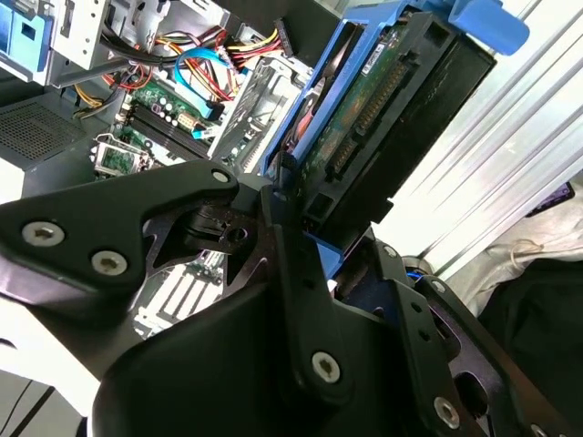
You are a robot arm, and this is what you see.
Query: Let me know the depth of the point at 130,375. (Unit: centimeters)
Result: The camera is 5.5 cm from the point at 130,375.
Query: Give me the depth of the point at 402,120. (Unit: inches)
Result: Estimated at 4.2 in.
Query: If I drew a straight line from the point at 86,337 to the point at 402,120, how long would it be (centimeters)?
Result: I get 9.6 cm.
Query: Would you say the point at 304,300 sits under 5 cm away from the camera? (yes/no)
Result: No.
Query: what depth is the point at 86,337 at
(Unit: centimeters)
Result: I'd estimate 6.5 cm.
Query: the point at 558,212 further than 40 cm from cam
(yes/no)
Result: Yes.
